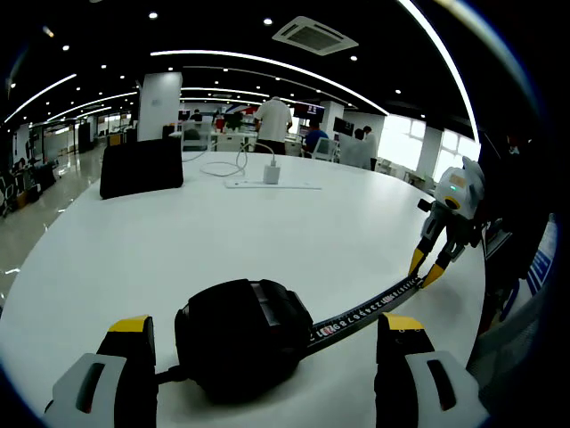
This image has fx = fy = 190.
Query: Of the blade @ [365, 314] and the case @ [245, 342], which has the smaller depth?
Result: the case
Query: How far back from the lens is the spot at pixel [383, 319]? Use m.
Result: around 0.087m
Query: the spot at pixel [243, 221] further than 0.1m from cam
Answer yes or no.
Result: yes
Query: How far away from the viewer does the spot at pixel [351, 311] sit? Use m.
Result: around 0.177m
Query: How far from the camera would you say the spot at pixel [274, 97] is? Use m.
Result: around 2.643m
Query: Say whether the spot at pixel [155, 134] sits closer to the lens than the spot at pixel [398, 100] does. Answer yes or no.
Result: no
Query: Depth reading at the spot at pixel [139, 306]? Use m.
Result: around 0.142m
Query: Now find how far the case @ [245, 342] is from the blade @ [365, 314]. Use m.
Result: around 0.154m
